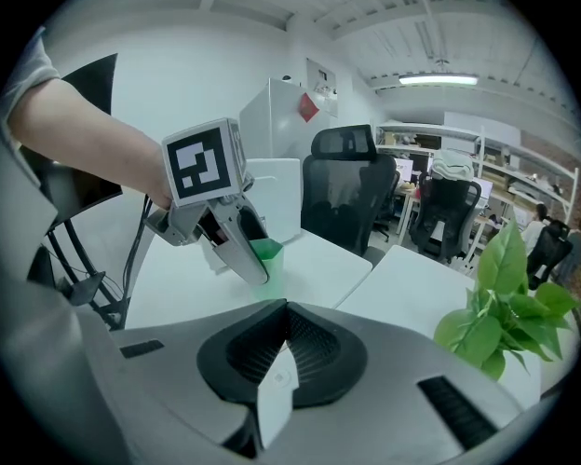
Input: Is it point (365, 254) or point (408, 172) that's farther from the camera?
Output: point (408, 172)
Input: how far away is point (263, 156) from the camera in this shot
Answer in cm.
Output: 81.7
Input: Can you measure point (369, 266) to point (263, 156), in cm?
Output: 83.7
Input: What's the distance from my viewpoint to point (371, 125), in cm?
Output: 216.2
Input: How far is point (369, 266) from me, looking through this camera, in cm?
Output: 34.6
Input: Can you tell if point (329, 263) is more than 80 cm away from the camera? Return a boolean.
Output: False
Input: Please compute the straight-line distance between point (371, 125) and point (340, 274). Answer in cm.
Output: 323.1
